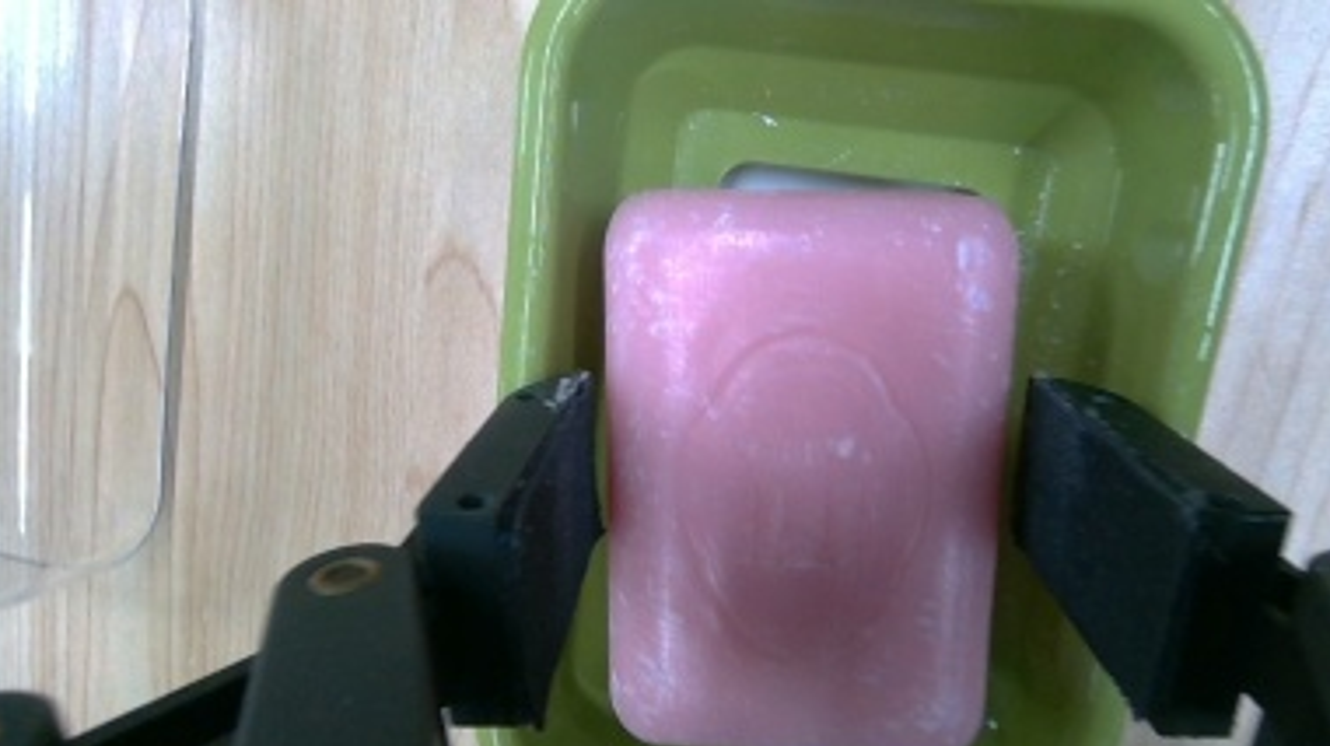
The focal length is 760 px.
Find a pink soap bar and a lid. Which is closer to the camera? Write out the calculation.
Pink soap bar: at (810, 306), depth ≈ 7.9 cm
Lid: at (89, 218), depth ≈ 14.2 cm
Compare the depths: 7.9 < 14.2
Closer to the camera: pink soap bar
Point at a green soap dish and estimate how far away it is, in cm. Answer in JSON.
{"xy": [1069, 106], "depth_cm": 10.8}
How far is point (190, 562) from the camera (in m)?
0.15
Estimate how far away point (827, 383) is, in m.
0.08
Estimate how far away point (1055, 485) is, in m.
0.09
